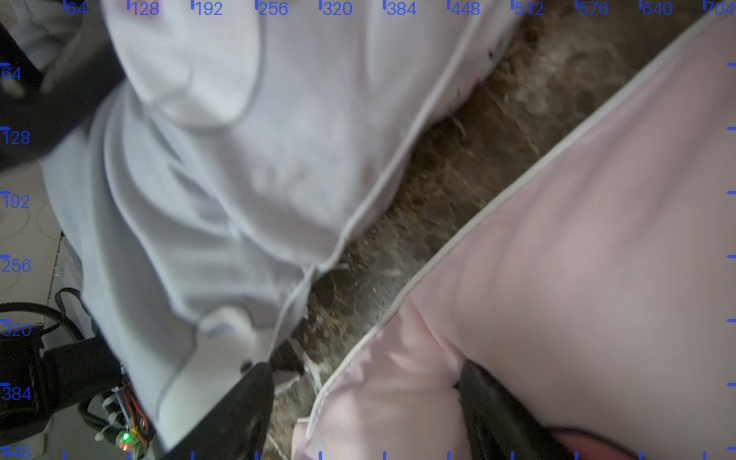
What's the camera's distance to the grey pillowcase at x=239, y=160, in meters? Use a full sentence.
In camera coordinates, the grey pillowcase at x=239, y=160 has a depth of 0.081m.
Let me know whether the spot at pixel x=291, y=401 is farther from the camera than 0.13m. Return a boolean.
True
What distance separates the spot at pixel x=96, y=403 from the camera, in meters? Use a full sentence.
The spot at pixel x=96, y=403 has a depth from the camera of 0.325m.
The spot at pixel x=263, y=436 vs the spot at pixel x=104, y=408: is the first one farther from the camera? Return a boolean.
False
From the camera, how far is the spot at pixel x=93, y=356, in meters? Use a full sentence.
The depth of the spot at pixel x=93, y=356 is 0.293m.
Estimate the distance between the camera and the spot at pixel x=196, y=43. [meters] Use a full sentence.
The distance between the camera and the spot at pixel x=196, y=43 comes out to 0.072m.
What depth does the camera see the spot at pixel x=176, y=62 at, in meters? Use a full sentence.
The z-distance from the camera to the spot at pixel x=176, y=62 is 0.076m.
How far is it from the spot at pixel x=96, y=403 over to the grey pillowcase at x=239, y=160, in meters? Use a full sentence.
The straight-line distance between the spot at pixel x=96, y=403 and the grey pillowcase at x=239, y=160 is 0.449m.
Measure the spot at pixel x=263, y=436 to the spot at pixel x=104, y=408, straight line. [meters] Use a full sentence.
The vector from the spot at pixel x=263, y=436 to the spot at pixel x=104, y=408 has a length of 0.398m.
